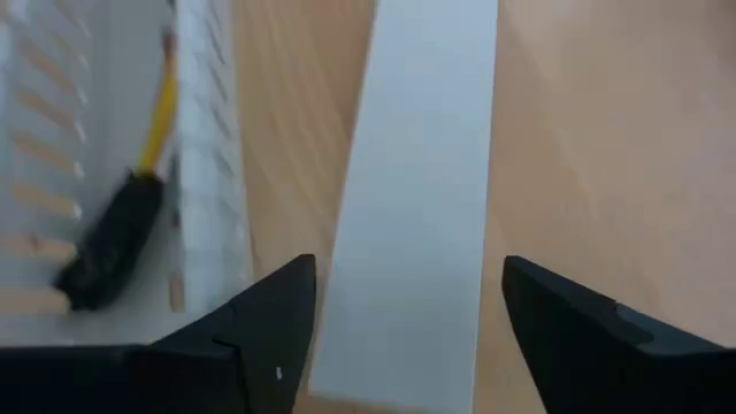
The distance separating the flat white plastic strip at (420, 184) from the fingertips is 1.9in.
